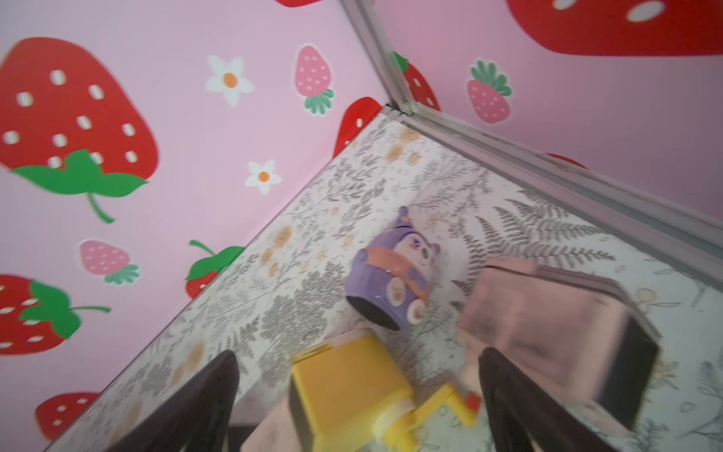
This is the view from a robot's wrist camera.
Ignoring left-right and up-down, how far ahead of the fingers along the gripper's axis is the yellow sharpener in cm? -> around 4.6cm
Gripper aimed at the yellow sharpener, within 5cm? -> no
